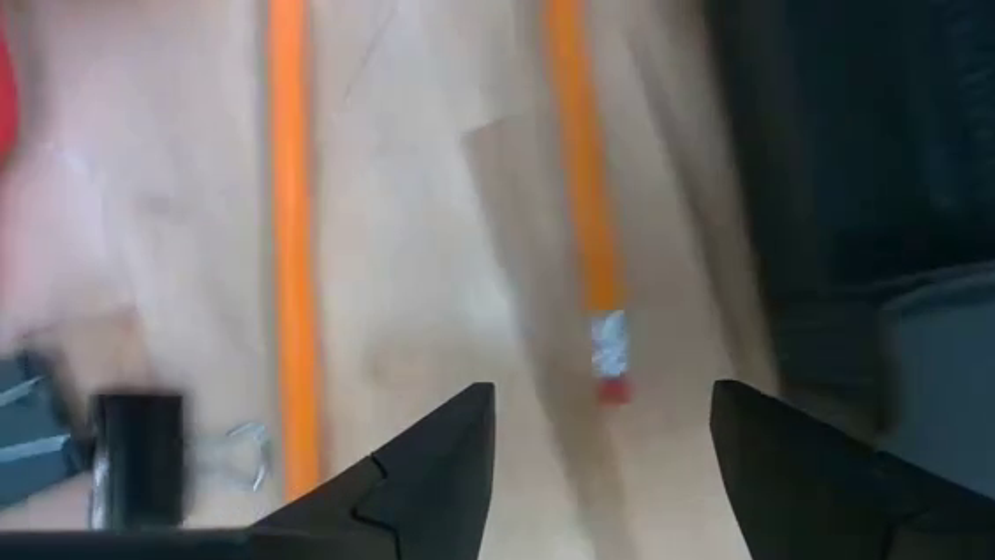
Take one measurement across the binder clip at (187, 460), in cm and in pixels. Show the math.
Physical size ≈ 3.9 cm
Edges: (94, 460), (270, 460)
Apparent size = 270 − 94 = 176 px
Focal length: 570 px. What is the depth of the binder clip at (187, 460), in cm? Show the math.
Distance from the camera = focal length × physical size ÷ apparent size = 570 × 3.9 ÷ 176 = 12.6 cm
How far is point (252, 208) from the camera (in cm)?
13.5
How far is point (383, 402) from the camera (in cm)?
13.3
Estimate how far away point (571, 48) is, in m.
0.128
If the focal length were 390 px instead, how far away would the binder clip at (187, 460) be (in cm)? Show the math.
Distance from the camera = focal length × physical size ÷ apparent size = 390 × 3.9 ÷ 176 = 8.6 cm
